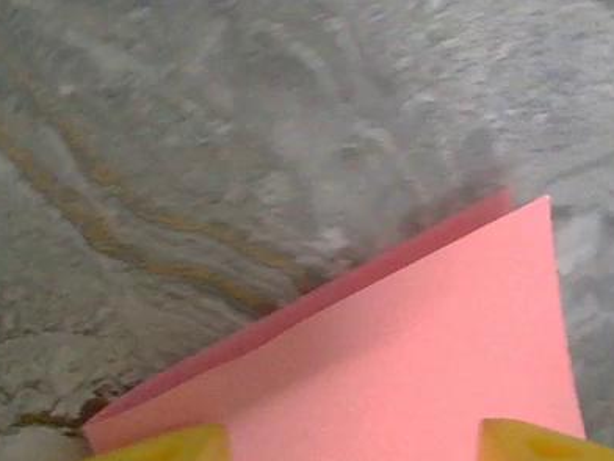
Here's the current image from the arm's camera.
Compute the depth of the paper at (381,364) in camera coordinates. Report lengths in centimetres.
12
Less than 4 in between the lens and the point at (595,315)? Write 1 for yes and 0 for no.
0
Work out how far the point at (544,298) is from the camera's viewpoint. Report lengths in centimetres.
15
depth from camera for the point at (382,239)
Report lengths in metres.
0.12
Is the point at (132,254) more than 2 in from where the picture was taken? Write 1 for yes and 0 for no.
1
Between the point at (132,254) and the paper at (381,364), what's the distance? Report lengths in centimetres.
6
